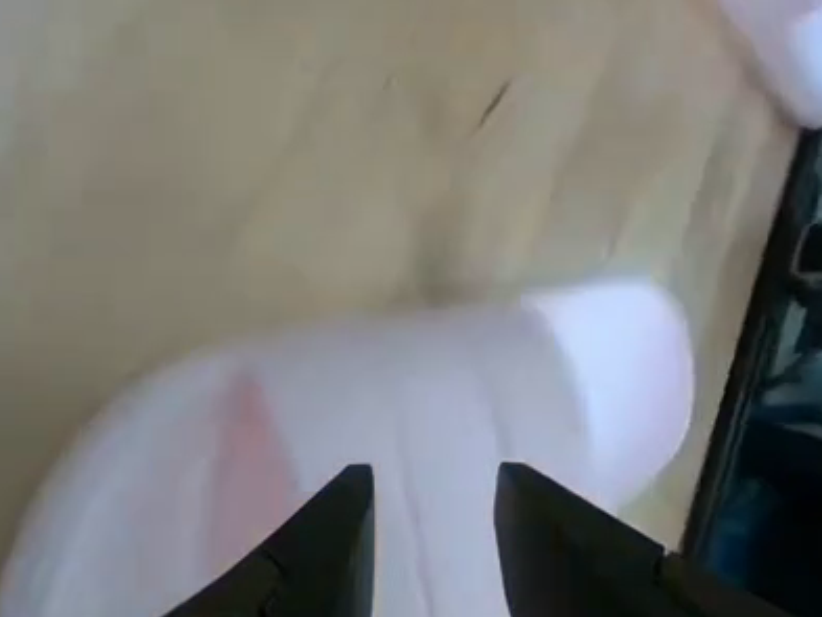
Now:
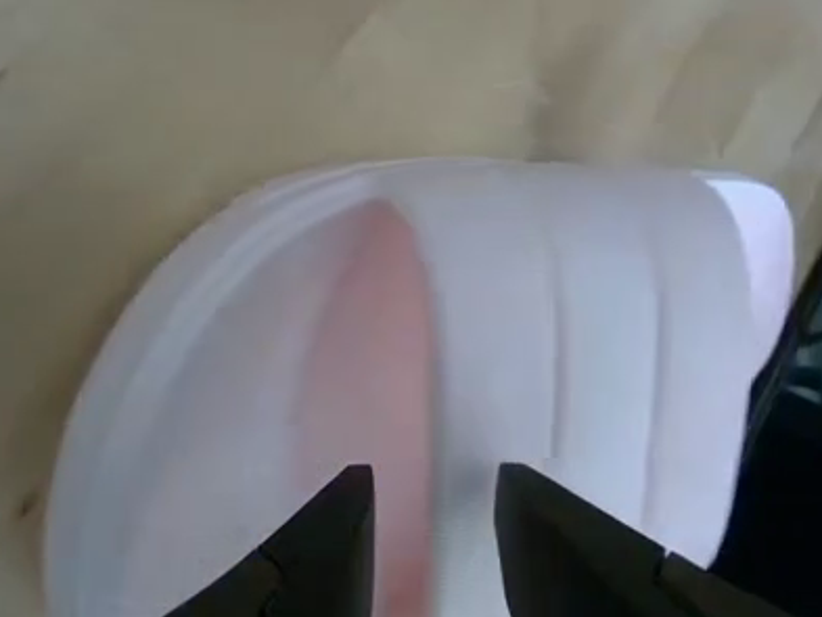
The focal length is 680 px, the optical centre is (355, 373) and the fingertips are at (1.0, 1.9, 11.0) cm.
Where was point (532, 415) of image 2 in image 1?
[399, 540]
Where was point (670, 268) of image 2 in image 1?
[501, 404]
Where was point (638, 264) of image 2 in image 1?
[466, 407]
